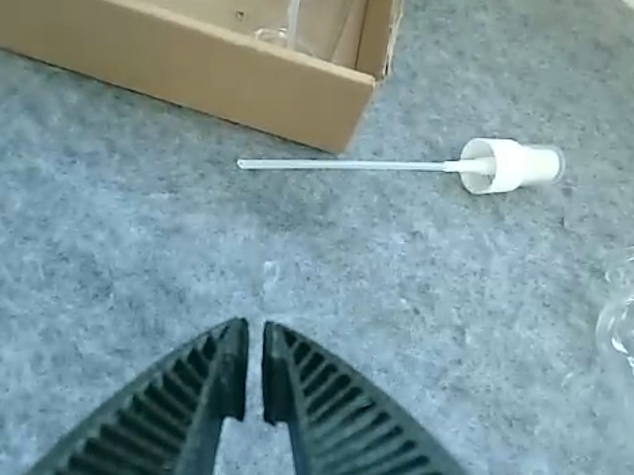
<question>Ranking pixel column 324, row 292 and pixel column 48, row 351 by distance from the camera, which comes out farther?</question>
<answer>Pixel column 324, row 292.</answer>
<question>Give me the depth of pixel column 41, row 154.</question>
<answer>0.209 m.</answer>
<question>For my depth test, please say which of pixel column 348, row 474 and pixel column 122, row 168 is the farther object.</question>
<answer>Pixel column 122, row 168.</answer>
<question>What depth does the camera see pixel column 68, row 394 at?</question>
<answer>0.169 m.</answer>
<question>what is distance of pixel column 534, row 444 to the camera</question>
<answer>0.202 m.</answer>
